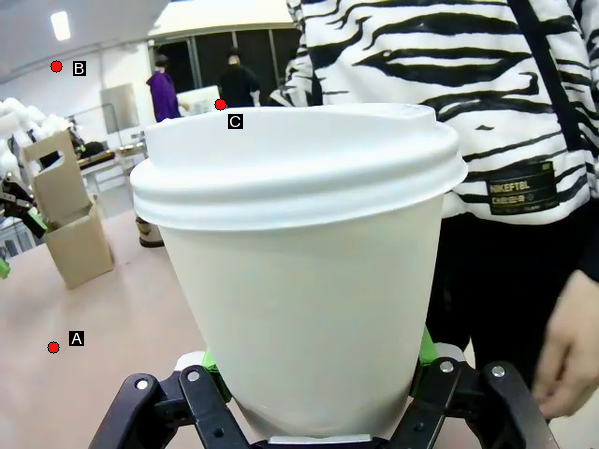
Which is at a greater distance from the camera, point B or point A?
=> Point B.
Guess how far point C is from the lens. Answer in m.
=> 4.71 m.
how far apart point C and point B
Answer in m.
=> 3.15 m.
